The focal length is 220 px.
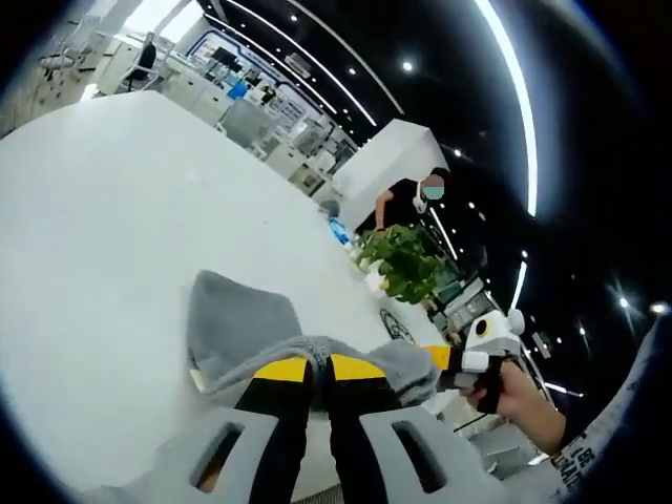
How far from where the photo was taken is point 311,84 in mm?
4930

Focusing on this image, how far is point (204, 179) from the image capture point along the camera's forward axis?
471mm

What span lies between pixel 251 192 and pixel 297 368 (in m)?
0.65

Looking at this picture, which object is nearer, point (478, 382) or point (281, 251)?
point (478, 382)

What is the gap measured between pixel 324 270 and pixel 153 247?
493mm

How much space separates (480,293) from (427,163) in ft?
14.41

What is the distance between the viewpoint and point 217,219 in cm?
41.3

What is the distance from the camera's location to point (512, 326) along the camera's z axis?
21.5 centimetres

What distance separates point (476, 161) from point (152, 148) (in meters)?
3.94

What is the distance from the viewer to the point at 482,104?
176.7 cm

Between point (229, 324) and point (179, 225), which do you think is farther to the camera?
point (179, 225)

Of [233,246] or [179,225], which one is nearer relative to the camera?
[179,225]

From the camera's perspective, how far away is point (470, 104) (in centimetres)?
193.8

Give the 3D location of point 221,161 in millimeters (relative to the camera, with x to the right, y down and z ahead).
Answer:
(-355, -313, 629)

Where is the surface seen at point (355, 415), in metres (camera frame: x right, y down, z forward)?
(0.009, 0.052, 0.059)

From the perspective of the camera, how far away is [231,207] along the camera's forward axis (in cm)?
49.0

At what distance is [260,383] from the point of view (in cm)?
7.7
